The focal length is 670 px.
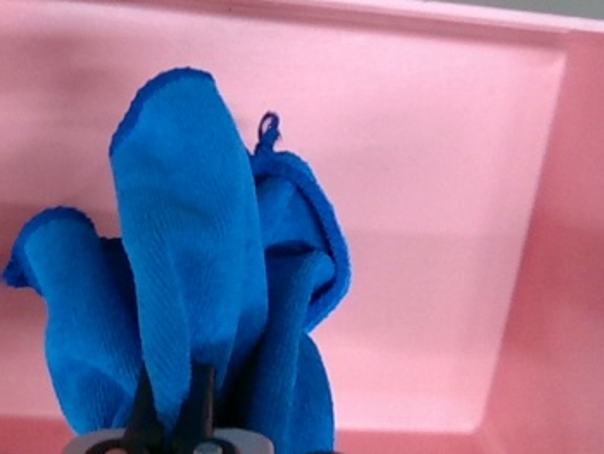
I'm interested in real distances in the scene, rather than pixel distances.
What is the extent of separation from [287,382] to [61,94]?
18.8 centimetres

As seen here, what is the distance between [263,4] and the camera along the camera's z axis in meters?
0.285

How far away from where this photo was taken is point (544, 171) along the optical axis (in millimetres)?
348

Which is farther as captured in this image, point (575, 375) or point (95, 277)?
point (575, 375)

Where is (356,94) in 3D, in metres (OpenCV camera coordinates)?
(0.025, -0.063, 0.317)

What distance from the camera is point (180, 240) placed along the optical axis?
0.503ft

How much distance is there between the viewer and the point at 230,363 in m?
0.166

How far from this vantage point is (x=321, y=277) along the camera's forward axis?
204 millimetres

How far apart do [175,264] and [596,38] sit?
23.1cm

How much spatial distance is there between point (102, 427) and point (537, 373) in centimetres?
24.2

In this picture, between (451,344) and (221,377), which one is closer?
(221,377)

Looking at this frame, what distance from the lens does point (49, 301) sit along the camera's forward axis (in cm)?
19.2

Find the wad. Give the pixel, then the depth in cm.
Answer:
(199, 259), 15.5 cm

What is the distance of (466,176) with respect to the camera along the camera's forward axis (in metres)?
0.343

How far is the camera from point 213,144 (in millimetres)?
162

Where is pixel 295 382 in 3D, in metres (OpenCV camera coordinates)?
(-0.002, 0.041, 0.184)

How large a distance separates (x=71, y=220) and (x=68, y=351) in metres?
0.046

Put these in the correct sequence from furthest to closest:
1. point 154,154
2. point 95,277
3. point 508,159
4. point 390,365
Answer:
point 390,365 > point 508,159 > point 95,277 > point 154,154
